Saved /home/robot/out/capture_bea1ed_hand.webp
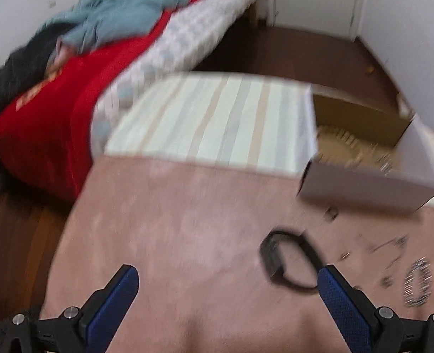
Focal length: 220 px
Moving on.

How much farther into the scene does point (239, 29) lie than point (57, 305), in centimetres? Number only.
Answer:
155.6
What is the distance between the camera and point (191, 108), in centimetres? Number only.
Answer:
34.9
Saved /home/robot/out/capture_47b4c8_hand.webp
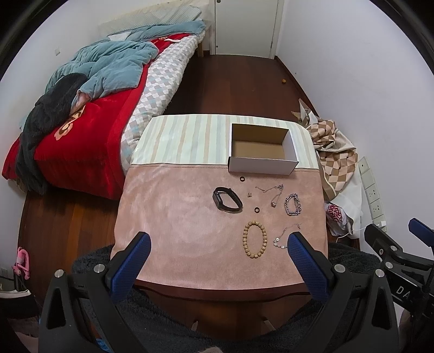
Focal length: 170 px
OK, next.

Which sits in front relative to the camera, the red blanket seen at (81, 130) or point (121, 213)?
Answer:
point (121, 213)
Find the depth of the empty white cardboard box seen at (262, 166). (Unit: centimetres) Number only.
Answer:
42.2
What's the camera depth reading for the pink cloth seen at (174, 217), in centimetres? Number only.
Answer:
39.9
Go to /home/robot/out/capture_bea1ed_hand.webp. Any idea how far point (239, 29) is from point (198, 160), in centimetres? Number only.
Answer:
203.9
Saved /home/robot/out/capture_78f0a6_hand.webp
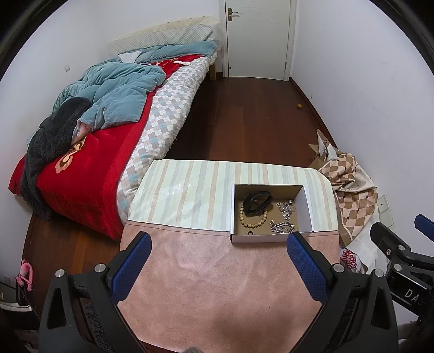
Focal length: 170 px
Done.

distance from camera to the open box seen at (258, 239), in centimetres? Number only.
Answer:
34.4
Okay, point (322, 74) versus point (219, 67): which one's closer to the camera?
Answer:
point (322, 74)
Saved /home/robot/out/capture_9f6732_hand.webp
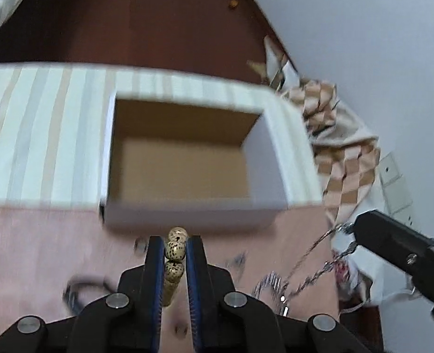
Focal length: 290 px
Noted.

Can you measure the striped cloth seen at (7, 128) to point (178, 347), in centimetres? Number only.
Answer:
32.2
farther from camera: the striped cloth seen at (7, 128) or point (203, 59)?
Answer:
point (203, 59)
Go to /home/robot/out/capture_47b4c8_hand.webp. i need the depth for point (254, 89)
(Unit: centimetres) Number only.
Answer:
141.1
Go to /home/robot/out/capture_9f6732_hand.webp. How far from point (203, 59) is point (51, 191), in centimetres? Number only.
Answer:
106.5
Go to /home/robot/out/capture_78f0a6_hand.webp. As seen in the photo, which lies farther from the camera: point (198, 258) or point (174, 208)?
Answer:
point (174, 208)
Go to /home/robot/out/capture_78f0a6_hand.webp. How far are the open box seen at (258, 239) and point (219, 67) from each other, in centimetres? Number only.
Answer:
233.1
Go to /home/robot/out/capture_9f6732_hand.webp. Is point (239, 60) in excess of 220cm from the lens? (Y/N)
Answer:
N
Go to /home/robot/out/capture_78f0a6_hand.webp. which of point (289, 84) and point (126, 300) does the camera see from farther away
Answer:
point (289, 84)
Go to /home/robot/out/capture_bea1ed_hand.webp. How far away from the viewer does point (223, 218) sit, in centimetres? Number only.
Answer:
23.6
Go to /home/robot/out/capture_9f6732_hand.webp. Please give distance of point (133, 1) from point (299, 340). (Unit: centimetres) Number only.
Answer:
159.7
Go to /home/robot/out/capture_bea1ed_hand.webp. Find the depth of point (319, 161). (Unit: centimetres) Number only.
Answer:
18.3
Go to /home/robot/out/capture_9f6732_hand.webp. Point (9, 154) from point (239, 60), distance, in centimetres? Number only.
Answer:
118.3
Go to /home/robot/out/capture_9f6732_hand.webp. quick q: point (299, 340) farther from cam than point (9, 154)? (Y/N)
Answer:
N
